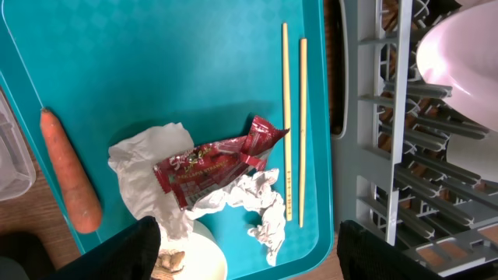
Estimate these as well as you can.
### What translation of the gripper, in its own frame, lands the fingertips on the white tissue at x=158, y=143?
Left: 0.093 m, down: 0.043 m and forward: 0.158 m

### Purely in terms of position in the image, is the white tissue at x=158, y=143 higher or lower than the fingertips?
Higher

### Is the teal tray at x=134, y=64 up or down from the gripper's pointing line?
Up

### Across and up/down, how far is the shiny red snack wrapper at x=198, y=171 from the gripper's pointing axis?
Left: 0.052 m and down: 0.068 m

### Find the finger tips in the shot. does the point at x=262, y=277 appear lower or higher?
Lower

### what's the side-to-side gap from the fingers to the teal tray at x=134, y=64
Left: 0.112 m

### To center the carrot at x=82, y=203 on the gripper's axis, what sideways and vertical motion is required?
Left: 0.165 m and down: 0.093 m

